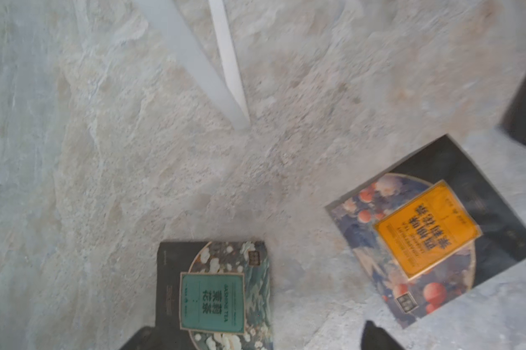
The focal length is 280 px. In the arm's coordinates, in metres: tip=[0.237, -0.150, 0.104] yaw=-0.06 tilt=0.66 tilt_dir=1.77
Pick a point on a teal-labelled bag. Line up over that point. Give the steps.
Teal-labelled bag: pixel (216, 302)
Where the gripper would land: (292, 284)
Gap right in the picture ~ -0.052 m
Gap up in the picture ~ -0.013 m
Picture right, in the arm's axes = (cos(yaw), sin(yaw)) = (cos(-0.06), sin(-0.06)) = (0.998, -0.060)
Picture up, in the arm's axes = (-sin(yaw), cos(yaw)) = (0.060, 0.998)
Move = gap right * picture right + gap up * picture up = -0.052 * (0.998, -0.060) + (-0.013) * (0.060, 0.998) = (-0.053, -0.010) m
New position = tip + move = (0.237, -0.150) + (-0.053, -0.010) = (0.184, -0.160) m
Distance to move = sqrt((-0.053)**2 + (-0.010)**2) = 0.054 m
Lined up already (within 0.02 m)? 0.054 >= 0.02, so no
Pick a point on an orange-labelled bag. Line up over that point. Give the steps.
Orange-labelled bag: pixel (430, 231)
Where the gripper would land: (292, 284)
Gap right in the picture ~ 0.085 m
Gap up in the picture ~ 0.032 m
Picture right, in the arm's axes = (cos(yaw), sin(yaw)) = (cos(-0.06), sin(-0.06)) = (0.998, -0.060)
Picture up, in the arm's axes = (-sin(yaw), cos(yaw)) = (0.060, 0.998)
Move = gap right * picture right + gap up * picture up = 0.085 * (0.998, -0.060) + 0.032 * (0.060, 0.998) = (0.087, 0.027) m
New position = tip + move = (0.237, -0.150) + (0.087, 0.027) = (0.324, -0.123) m
Distance to move = sqrt(0.087**2 + 0.027**2) = 0.091 m
Lined up already (within 0.02 m)? 0.091 >= 0.02, so no
